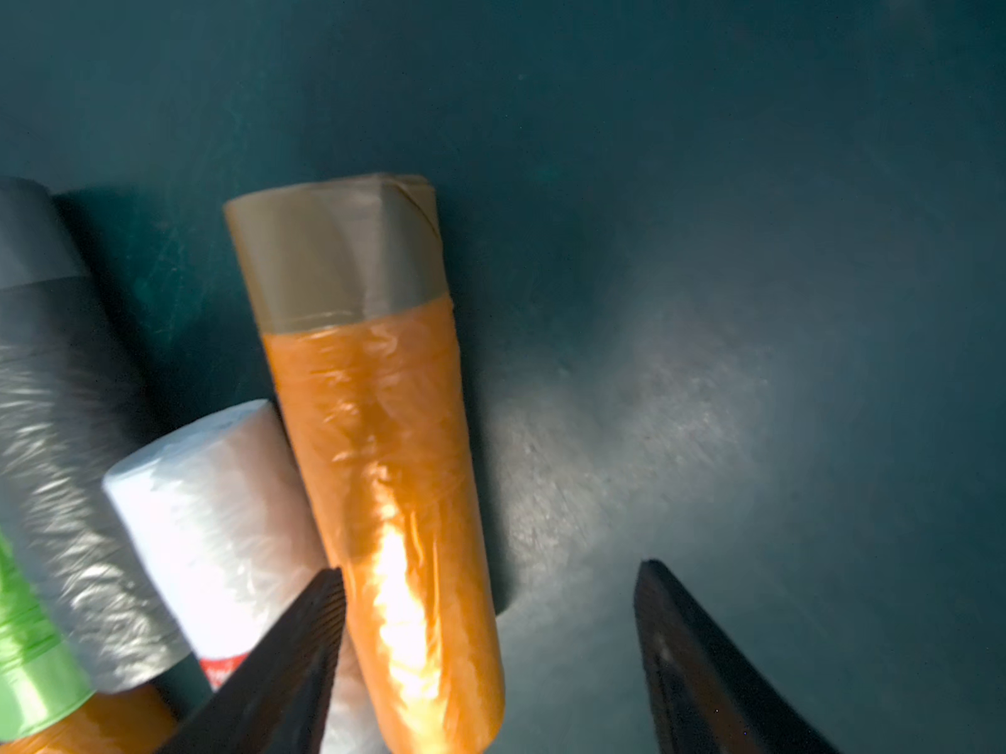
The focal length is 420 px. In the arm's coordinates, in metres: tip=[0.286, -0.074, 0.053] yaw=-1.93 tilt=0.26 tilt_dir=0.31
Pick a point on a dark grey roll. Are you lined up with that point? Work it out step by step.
Dark grey roll: at (13, 362)
Where the gripper would land: (509, 489)
Offset right in the picture ~ -0.132 m
Offset up in the picture ~ 0.042 m
Picture right, in the arm's axes = (cos(yaw), sin(yaw)) = (cos(-1.93), sin(-1.93)) = (-0.352, -0.936)
Picture up, in the arm's axes = (-sin(yaw), cos(yaw)) = (0.936, -0.352)
Move = offset right * picture right + offset up * picture up = -0.132 * (-0.352, -0.936) + 0.042 * (0.936, -0.352) = (0.086, 0.109) m
New position = tip + move = (0.286, -0.074) + (0.086, 0.109) = (0.372, 0.035) m
Length of the move = sqrt(0.086**2 + 0.109**2) = 0.139 m
Lined up (within 0.02 m)? 0.139 >= 0.02, so no
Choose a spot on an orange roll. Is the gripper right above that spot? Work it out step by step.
Orange roll: at (340, 244)
Where the gripper would land: (509, 489)
Offset right in the picture ~ -0.032 m
Offset up in the picture ~ 0.072 m
Picture right, in the arm's axes = (cos(yaw), sin(yaw)) = (cos(-1.93), sin(-1.93)) = (-0.352, -0.936)
Picture up, in the arm's axes = (-sin(yaw), cos(yaw)) = (0.936, -0.352)
Move = offset right * picture right + offset up * picture up = -0.032 * (-0.352, -0.936) + 0.072 * (0.936, -0.352) = (0.079, 0.005) m
New position = tip + move = (0.286, -0.074) + (0.079, 0.005) = (0.365, -0.069) m
Length of the move = sqrt(0.079**2 + 0.005**2) = 0.079 m
Lined up (within 0.02 m)? 0.079 >= 0.02, so no
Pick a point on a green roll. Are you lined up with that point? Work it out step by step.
Green roll: at (17, 677)
Where the gripper would land: (509, 489)
Offset right in the picture ~ -0.166 m
Offset up in the picture ~ -0.064 m
Picture right, in the arm's axes = (cos(yaw), sin(yaw)) = (cos(-1.93), sin(-1.93)) = (-0.352, -0.936)
Picture up, in the arm's axes = (-sin(yaw), cos(yaw)) = (0.936, -0.352)
Move = offset right * picture right + offset up * picture up = -0.166 * (-0.352, -0.936) + (-0.064) * (0.936, -0.352) = (-0.001, 0.178) m
New position = tip + move = (0.286, -0.074) + (-0.001, 0.178) = (0.285, 0.104) m
Length of the move = sqrt((-0.001)**2 + 0.178**2) = 0.178 m
Lined up (within 0.02 m)? 0.178 >= 0.02, so no
